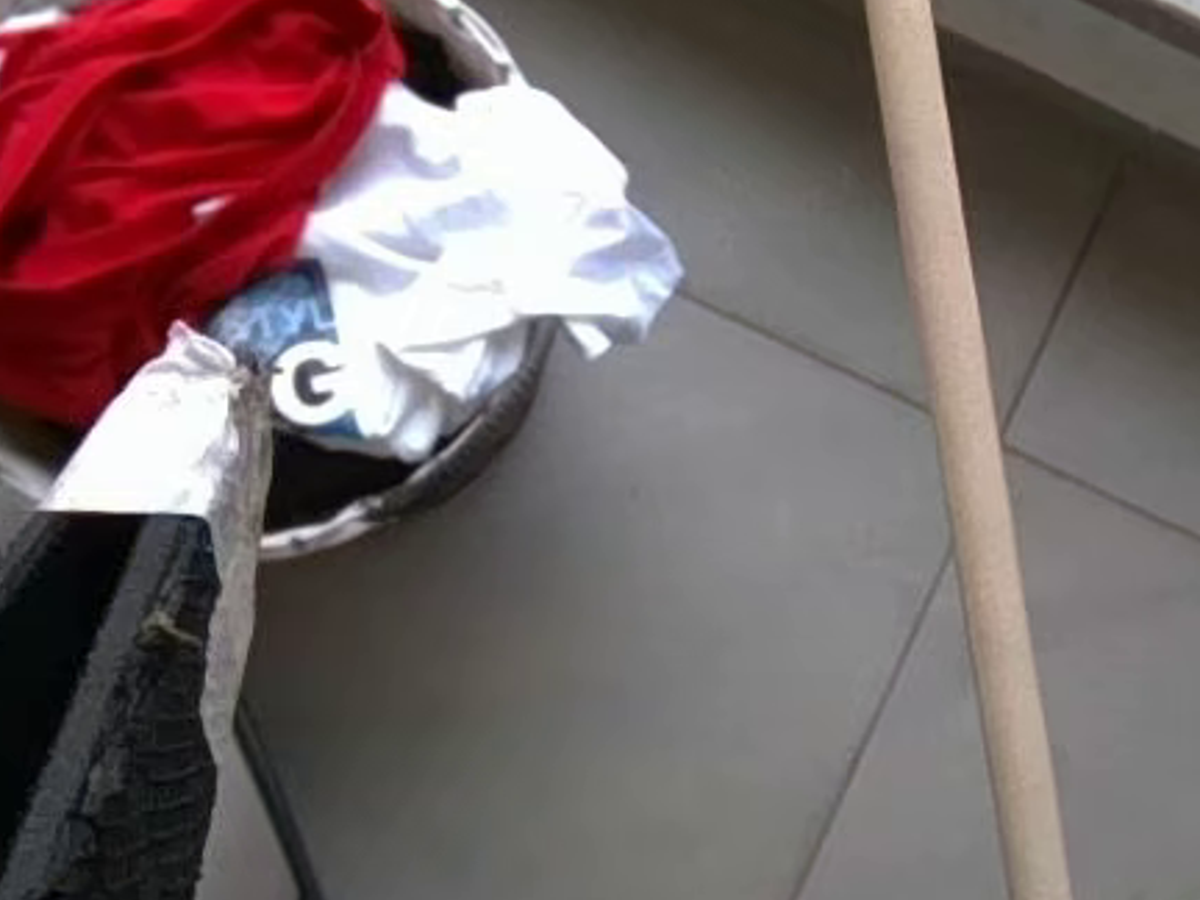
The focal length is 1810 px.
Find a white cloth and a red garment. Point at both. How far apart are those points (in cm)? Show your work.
White cloth: pixel (479, 229), depth ≈ 96.4 cm
Red garment: pixel (145, 126), depth ≈ 91.6 cm
Difference across the image ≈ 17.0 cm
Depth difference = 96.4 - 91.6 = 4.8 cm
Straight-line distance = sqrt(difference across the image^2 + depth difference^2) = sqrt(17.0^2 + 4.8^2) = 17.7 cm
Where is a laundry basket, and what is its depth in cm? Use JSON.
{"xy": [343, 493], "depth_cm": 99.1}
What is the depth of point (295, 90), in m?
0.953
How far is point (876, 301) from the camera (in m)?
1.339
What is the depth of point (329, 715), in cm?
130.0
